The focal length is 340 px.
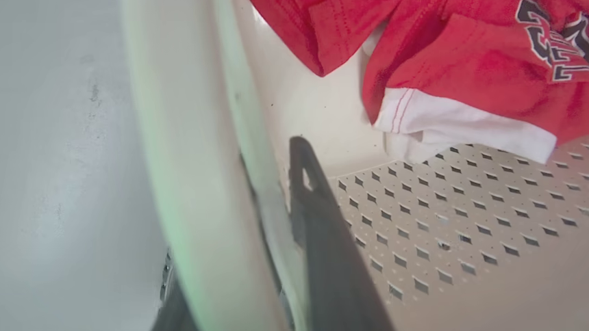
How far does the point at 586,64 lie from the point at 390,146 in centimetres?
12.9

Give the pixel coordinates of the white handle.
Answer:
(174, 97)

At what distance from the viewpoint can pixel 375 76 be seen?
228 millimetres

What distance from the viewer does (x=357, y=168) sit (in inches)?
10.78

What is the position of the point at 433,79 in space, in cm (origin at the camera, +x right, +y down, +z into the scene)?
(9.1, -5.6, 21.7)

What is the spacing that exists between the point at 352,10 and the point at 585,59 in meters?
0.140

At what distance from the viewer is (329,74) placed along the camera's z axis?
24.4 centimetres

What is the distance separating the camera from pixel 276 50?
23.6 centimetres

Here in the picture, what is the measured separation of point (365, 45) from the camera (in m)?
0.232

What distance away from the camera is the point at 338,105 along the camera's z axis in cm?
25.5

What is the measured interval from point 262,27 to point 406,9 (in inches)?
3.81

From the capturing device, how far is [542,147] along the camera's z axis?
0.218m

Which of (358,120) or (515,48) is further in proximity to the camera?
(358,120)

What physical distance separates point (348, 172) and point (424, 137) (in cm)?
6.5

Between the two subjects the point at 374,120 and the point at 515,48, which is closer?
the point at 515,48

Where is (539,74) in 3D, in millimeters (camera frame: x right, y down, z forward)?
(151, -56, 203)

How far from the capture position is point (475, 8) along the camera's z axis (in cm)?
19.0
